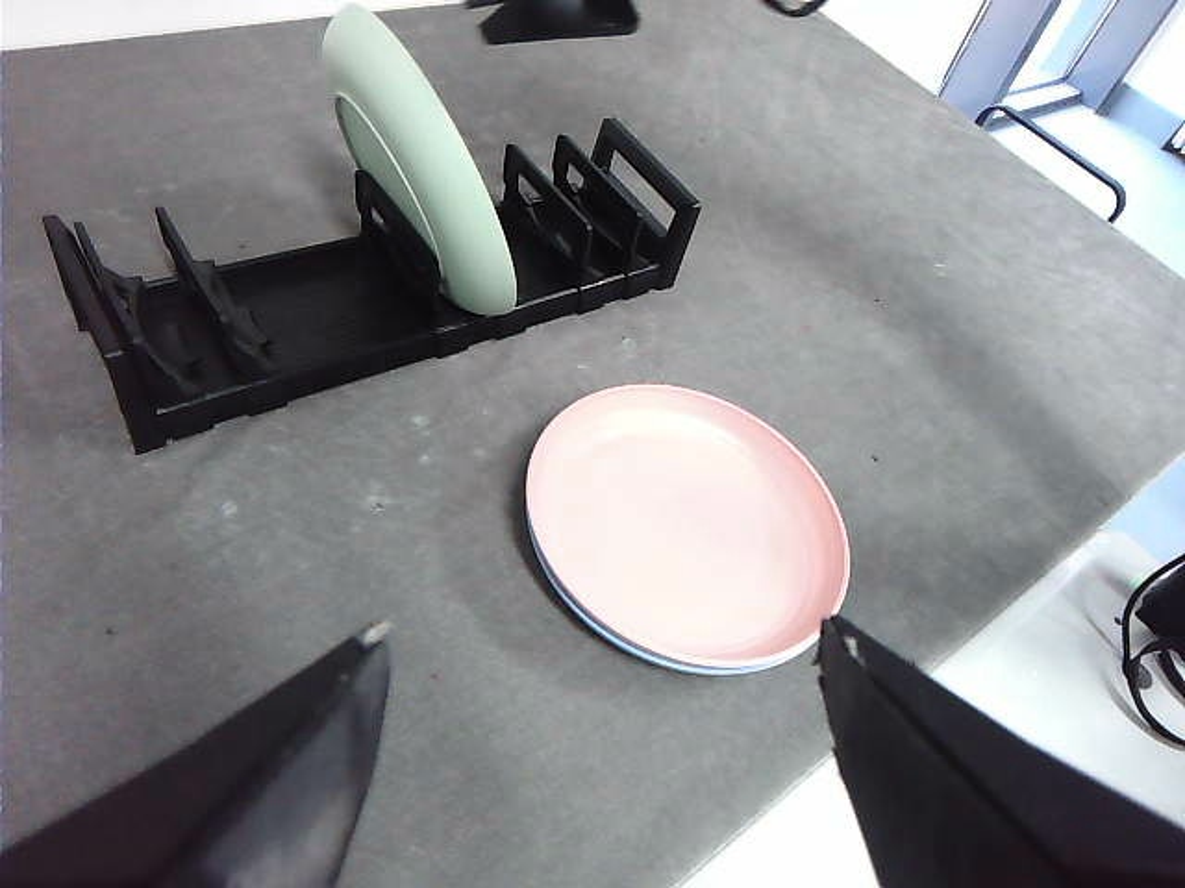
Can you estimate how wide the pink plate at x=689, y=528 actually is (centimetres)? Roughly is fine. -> ~20 centimetres
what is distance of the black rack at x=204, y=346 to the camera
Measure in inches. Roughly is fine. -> ~21 inches
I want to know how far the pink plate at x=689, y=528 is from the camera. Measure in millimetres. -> ~525 millimetres
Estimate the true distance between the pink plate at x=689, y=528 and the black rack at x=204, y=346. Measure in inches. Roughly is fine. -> ~13 inches
